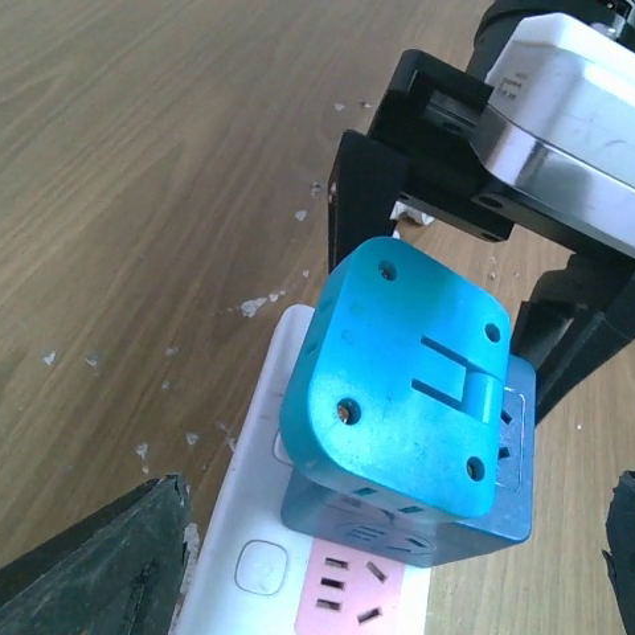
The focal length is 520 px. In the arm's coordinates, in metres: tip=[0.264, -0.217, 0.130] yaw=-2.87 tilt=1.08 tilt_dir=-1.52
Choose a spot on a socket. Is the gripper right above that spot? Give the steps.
Socket: at (249, 581)
Where the gripper would land: (290, 576)
Gap right in the picture ≈ -0.013 m
Gap up in the picture ≈ -0.003 m
Picture right, in the arm's axes = (cos(yaw), sin(yaw)) = (cos(-2.87), sin(-2.87)) = (-0.963, -0.268)
Picture up, in the arm's axes = (-sin(yaw), cos(yaw)) = (0.268, -0.963)
Move = gap right × picture right + gap up × picture up = -0.013 × (-0.963, -0.268) + (-0.003) × (0.268, -0.963) = (0.012, 0.006) m
Goal = tip + move = (0.264, -0.217) + (0.012, 0.006) = (0.276, -0.211) m
Distance to move = √(0.012² + 0.006²) = 0.013 m
Lined up (within 0.02 m)? 0.013 < 0.02, so yes
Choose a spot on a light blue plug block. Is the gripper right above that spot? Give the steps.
Light blue plug block: at (389, 417)
Where the gripper would land: (290, 576)
Gap right in the picture ≈ 0.002 m
Gap up in the picture ≈ 0.022 m
Picture right, in the arm's axes = (cos(yaw), sin(yaw)) = (cos(-2.87), sin(-2.87)) = (-0.963, -0.268)
Picture up, in the arm's axes = (-sin(yaw), cos(yaw)) = (0.268, -0.963)
Move = gap right × picture right + gap up × picture up = 0.002 × (-0.963, -0.268) + 0.022 × (0.268, -0.963) = (0.004, -0.022) m
Goal = tip + move = (0.264, -0.217) + (0.004, -0.022) = (0.268, -0.239) m
Distance to move = √(0.004² + (-0.022)²) = 0.022 m
Lined up (within 0.02 m)? 0.022 ≥ 0.02, so no
